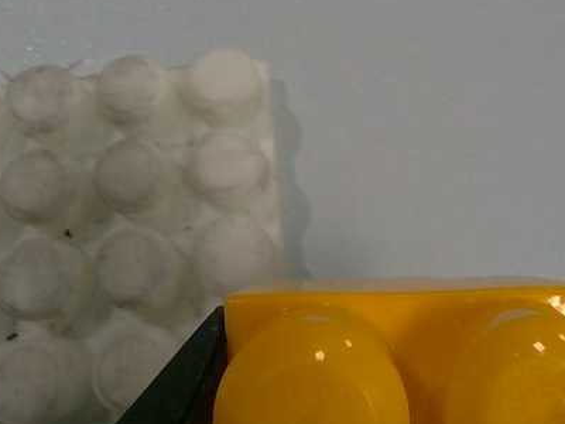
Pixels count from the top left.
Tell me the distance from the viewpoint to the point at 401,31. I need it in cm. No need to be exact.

23 cm

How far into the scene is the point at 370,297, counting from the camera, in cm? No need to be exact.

8 cm

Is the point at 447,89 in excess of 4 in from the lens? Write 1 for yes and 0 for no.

1

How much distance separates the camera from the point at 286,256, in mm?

213 mm

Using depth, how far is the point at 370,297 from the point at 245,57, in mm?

134 mm

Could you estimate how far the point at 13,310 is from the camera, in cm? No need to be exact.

19 cm

